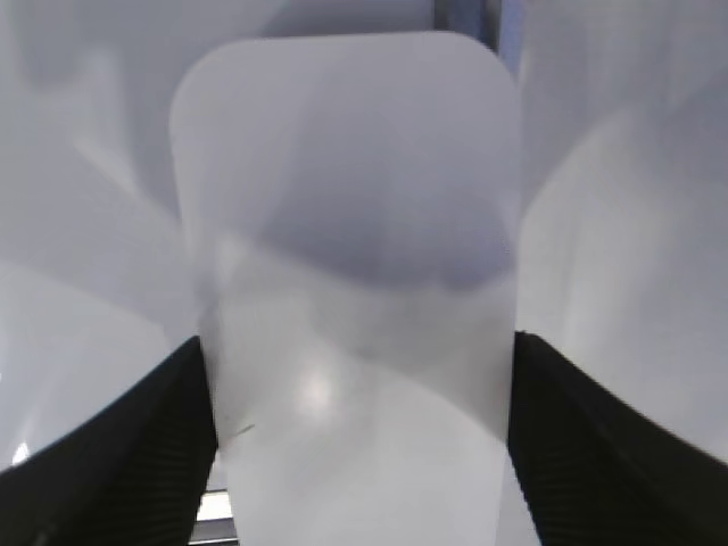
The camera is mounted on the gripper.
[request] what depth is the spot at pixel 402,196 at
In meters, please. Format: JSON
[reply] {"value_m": 0.103}
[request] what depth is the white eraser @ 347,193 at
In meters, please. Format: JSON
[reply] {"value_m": 0.103}
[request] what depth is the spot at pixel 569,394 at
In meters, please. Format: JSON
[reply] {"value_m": 0.091}
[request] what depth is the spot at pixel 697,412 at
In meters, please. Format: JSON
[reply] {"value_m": 0.186}
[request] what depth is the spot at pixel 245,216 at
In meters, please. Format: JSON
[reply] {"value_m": 0.103}
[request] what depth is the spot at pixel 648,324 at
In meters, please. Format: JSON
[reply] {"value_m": 0.169}
